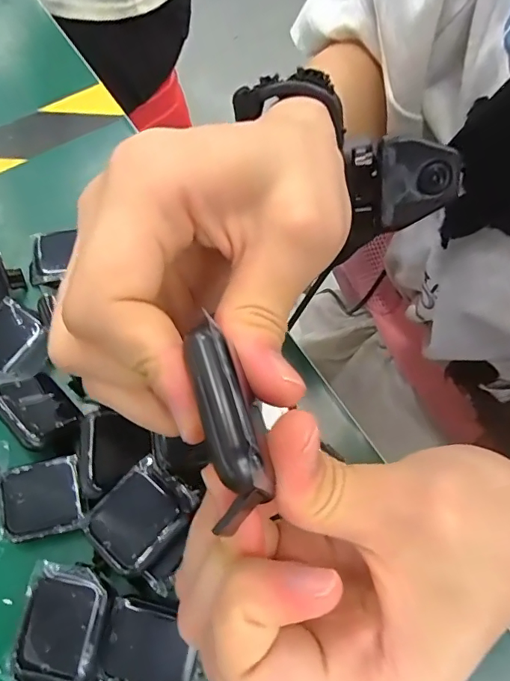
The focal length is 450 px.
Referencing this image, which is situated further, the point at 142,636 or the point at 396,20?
the point at 396,20

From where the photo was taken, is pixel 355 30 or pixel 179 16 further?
pixel 179 16

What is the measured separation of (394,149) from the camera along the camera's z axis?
7.42 inches

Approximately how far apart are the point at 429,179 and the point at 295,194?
84mm

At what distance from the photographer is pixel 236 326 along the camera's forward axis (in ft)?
0.414

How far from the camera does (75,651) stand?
0.162 meters

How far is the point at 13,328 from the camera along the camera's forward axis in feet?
0.777

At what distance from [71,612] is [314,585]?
0.134 m

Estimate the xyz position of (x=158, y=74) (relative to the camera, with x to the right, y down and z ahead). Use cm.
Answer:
(-16.1, -40.2, 77.4)

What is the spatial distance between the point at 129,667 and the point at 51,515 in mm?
75

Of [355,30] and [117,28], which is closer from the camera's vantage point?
[355,30]

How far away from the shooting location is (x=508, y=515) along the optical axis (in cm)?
11.2

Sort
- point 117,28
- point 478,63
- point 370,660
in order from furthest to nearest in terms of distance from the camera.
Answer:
point 117,28, point 478,63, point 370,660

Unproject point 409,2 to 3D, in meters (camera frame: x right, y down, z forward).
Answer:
(0.064, -0.142, 0.235)

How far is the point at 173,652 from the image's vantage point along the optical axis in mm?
168

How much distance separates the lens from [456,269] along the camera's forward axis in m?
0.236

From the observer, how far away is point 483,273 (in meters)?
0.218

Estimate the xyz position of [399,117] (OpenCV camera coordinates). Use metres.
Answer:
(0.069, -0.107, 0.262)

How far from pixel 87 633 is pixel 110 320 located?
0.146m

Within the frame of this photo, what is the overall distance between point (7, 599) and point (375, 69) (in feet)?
1.121

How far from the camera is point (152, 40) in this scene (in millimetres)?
736

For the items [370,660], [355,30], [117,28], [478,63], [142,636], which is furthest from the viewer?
[117,28]
